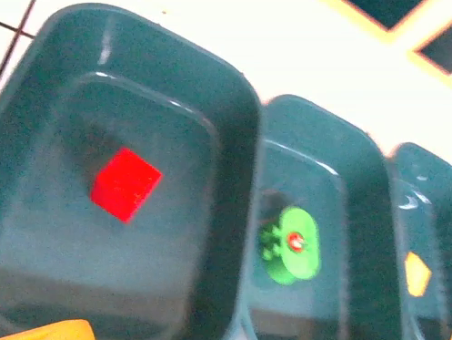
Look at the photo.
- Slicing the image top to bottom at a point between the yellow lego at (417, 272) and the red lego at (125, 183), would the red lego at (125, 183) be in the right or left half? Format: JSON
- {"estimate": "left"}
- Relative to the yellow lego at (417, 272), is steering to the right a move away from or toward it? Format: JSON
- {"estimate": "toward"}
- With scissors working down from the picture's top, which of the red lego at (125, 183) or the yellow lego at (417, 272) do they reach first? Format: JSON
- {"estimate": "the red lego"}
